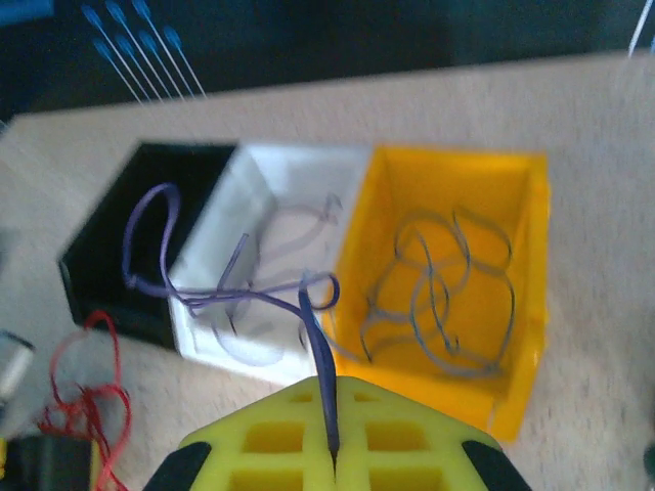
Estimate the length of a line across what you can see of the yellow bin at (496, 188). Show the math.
True span ≈ 12.4 cm
Edge pixels: (344, 243), (545, 304)
Span in pixels = √((545 − 344)² + (304 − 243)²) = 210 px
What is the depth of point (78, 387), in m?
0.35
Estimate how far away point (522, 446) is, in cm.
25.0
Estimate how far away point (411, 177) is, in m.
0.31
